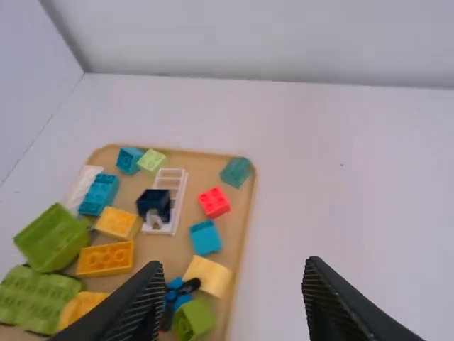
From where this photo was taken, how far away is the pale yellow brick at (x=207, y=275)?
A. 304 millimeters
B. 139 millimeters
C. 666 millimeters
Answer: A
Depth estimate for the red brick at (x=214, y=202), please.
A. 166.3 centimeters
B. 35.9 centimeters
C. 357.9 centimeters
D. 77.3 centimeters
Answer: B
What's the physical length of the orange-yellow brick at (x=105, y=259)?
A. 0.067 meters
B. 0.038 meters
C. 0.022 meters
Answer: A
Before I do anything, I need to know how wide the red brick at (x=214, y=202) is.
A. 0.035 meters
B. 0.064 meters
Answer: A
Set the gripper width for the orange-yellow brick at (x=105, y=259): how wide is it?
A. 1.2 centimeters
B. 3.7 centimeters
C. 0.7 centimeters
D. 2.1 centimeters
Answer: B
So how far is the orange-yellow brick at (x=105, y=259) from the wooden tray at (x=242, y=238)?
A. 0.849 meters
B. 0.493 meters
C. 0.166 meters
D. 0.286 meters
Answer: C
